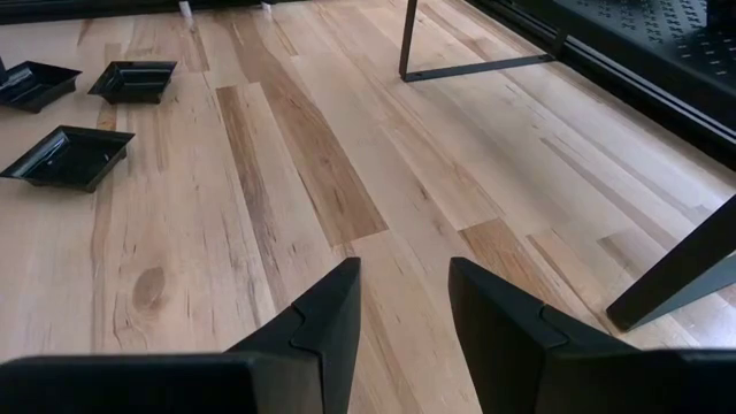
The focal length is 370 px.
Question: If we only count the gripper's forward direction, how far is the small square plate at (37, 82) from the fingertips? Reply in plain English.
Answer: Close to 10.8 inches.

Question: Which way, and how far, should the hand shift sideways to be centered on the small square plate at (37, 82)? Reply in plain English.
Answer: Estimate: 13.1 inches left.

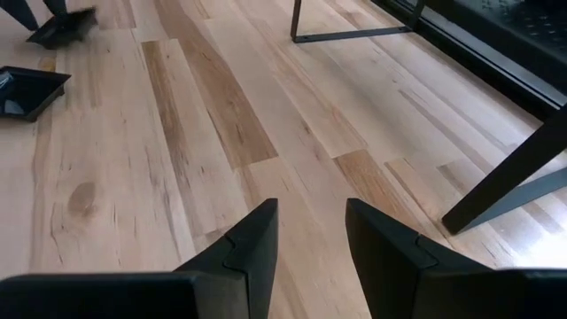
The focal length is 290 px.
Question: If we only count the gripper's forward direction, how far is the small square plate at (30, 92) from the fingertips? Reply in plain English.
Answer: Close to 6.9 inches.

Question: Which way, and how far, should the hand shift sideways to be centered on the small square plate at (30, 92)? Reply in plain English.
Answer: Estimate: 10.0 inches left.

